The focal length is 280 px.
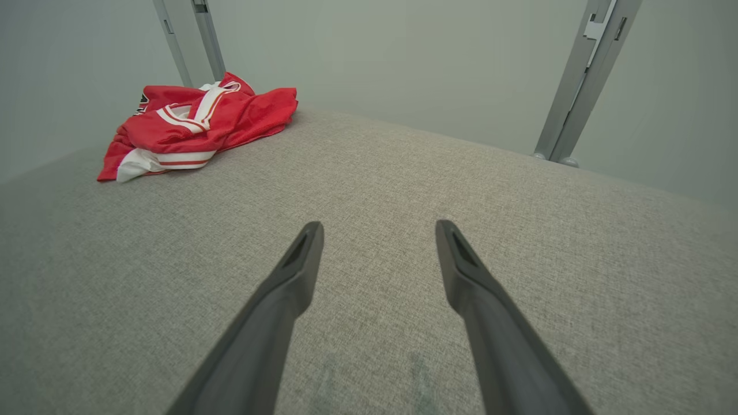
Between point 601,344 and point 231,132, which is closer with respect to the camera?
point 601,344

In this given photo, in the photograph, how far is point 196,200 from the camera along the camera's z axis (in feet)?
0.801

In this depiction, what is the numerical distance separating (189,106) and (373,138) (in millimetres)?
224

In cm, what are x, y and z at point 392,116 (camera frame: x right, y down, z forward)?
(5.9, -21.5, 67.7)

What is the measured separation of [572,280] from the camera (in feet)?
0.581

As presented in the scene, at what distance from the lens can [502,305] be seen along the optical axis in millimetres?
73

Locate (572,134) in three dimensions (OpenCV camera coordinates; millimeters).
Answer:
(386, -136, 523)

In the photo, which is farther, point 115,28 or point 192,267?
point 115,28

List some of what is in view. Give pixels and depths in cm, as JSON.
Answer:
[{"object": "garment", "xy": [195, 121], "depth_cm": 30.1}]

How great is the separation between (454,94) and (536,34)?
16.9cm

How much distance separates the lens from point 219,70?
818 mm

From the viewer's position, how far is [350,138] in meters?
0.337

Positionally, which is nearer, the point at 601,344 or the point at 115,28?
the point at 601,344

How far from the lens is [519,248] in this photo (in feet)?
0.648

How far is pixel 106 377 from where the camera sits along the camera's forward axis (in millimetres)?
142

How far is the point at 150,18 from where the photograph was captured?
645mm

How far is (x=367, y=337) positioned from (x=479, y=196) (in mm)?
156

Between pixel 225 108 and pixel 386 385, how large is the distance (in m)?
0.328
